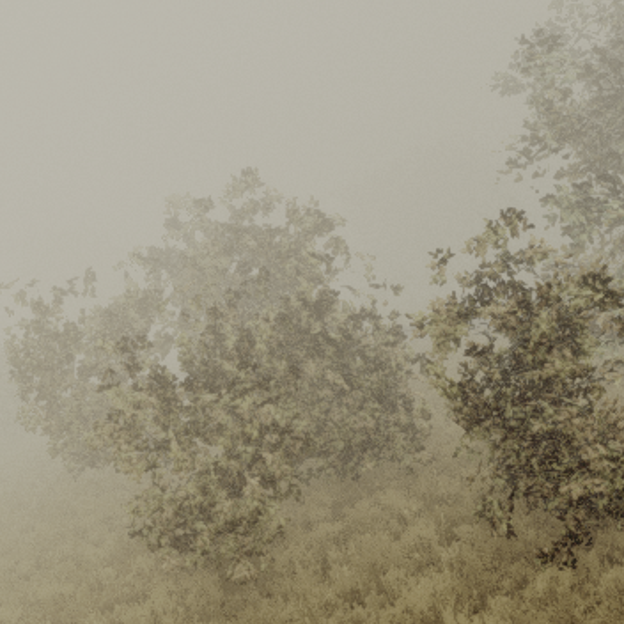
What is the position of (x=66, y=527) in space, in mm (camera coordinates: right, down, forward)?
(-5441, 4683, 12292)

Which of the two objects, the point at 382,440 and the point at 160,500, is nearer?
the point at 160,500

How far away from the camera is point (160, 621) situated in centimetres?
793

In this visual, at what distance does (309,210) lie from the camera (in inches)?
538

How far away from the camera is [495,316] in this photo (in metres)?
6.38

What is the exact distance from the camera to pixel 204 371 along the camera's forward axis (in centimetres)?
957

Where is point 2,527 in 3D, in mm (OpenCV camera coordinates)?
(-7756, 5321, 13800)

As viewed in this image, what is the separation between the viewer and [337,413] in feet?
34.6

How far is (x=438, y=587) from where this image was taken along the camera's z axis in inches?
274

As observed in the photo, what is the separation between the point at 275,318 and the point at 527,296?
5129mm

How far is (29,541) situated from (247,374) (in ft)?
25.1

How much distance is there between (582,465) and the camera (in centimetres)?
687

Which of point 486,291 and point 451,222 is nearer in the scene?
point 486,291

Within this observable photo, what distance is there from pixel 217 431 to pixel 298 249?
6880mm

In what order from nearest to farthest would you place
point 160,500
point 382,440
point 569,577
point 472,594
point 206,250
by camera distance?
point 569,577
point 472,594
point 160,500
point 382,440
point 206,250

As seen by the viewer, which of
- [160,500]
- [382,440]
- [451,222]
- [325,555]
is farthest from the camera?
[451,222]

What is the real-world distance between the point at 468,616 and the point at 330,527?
296 cm

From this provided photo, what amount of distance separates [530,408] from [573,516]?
1.31m

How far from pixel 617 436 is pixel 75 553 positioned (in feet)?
31.3

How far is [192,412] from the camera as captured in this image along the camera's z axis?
886 cm

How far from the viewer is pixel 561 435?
25.2 feet
